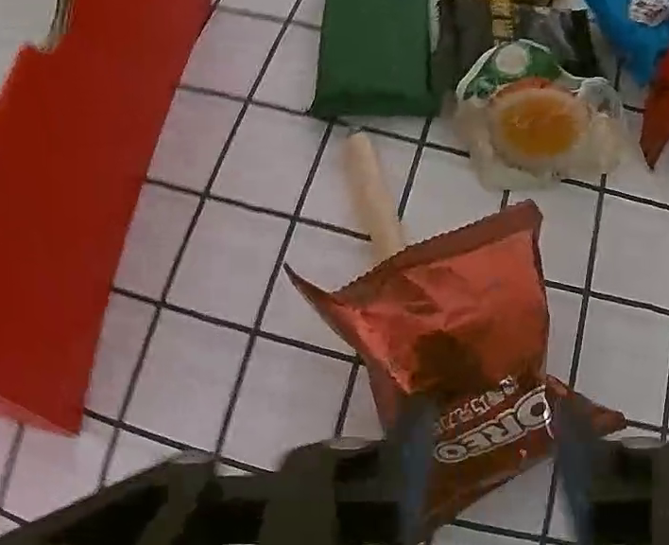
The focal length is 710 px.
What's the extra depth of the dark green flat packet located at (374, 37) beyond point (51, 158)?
3.6 inches

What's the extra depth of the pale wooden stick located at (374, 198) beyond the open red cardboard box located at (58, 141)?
2.6 inches

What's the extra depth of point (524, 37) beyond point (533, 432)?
3.0 inches

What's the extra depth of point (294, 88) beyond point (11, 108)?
4.8 inches

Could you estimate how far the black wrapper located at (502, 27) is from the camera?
10.4 inches

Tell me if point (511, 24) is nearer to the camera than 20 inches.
yes

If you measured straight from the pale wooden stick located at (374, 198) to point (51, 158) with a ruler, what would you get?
4.8 inches

